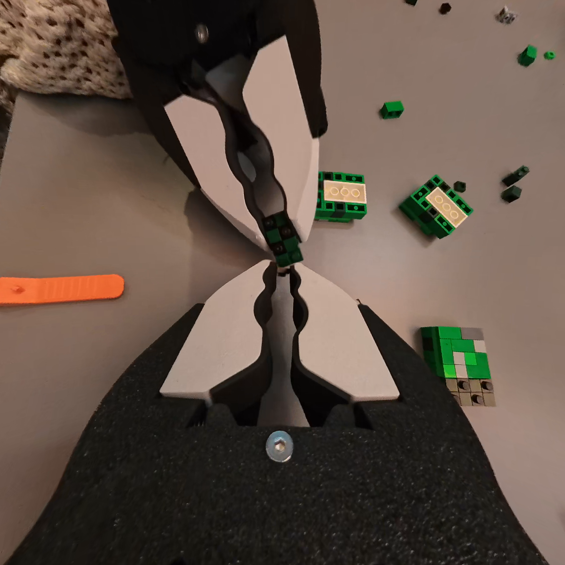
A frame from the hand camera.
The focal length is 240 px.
Determine whether pixel x=26, y=45 is positioned at a distance of less than 300mm from the camera.
[a] Yes
[b] No
Answer: [a] Yes
the depth at pixel x=231, y=99?
[a] 96mm
[b] 135mm
Answer: [b] 135mm
Guess how far pixel x=518, y=234 is from the lens.
[a] 201mm
[b] 118mm
[c] 343mm
[d] 585mm
Answer: [a] 201mm
How big is the depth gap between pixel x=45, y=409 and pixel x=303, y=392?
[a] 112mm
[b] 63mm
Answer: [b] 63mm
